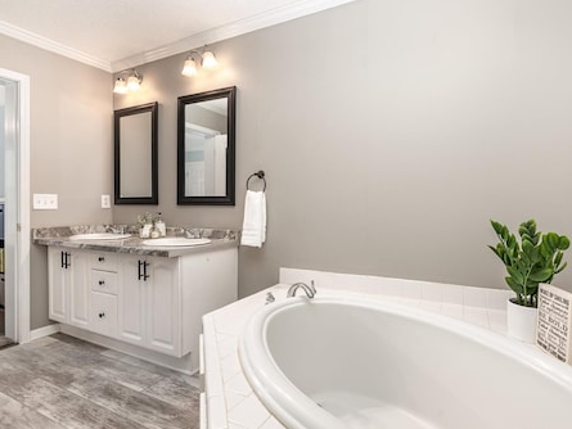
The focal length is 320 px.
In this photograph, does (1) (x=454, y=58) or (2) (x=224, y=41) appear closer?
(1) (x=454, y=58)

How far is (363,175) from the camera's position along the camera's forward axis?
1.84m

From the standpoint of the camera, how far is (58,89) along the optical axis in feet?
8.82

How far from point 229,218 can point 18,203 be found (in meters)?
1.59

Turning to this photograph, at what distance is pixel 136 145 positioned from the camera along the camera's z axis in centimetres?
285

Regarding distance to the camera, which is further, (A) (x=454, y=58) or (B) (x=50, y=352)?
(B) (x=50, y=352)

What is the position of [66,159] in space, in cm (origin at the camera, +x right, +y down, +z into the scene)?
(-181, -46, 275)

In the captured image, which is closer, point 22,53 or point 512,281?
point 512,281

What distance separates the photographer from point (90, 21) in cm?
231

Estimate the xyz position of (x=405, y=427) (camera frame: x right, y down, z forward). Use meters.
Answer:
(0.49, 0.86, 1.26)

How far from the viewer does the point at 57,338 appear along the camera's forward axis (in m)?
2.61

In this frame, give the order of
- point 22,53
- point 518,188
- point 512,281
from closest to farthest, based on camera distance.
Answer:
point 512,281 → point 518,188 → point 22,53

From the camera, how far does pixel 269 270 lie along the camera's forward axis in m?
2.20

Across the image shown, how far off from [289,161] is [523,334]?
1.51 metres

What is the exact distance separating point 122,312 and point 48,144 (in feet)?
4.99

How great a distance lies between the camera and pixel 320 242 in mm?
1995

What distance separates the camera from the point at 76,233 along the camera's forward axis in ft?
9.28

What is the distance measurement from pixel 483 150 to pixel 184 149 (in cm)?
208

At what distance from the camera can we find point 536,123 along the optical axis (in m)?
1.41

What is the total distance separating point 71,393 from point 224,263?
1058 mm

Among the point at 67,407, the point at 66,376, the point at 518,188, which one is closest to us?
the point at 518,188

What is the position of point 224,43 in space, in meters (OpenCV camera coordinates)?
(-0.45, -1.28, 2.36)

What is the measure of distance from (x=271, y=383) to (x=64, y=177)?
2.73 m
